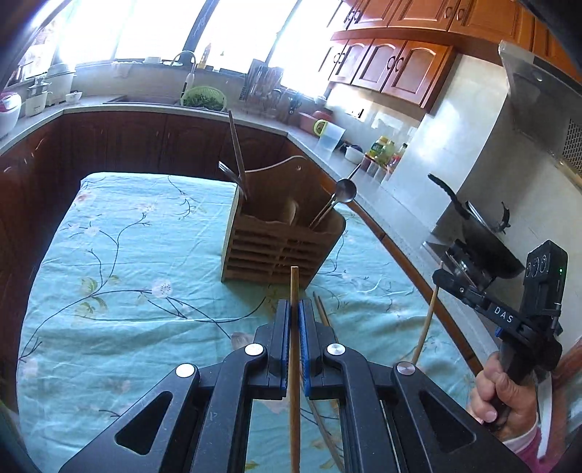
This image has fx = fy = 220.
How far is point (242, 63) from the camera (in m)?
1.279
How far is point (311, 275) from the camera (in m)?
0.355
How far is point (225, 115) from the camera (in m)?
1.036
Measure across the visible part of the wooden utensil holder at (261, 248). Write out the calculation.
Physical size ≈ 18.6 cm
Edges: (280, 283), (290, 158)
Size in pixels = √((290 − 280)² + (283 − 158)²) = 125 px
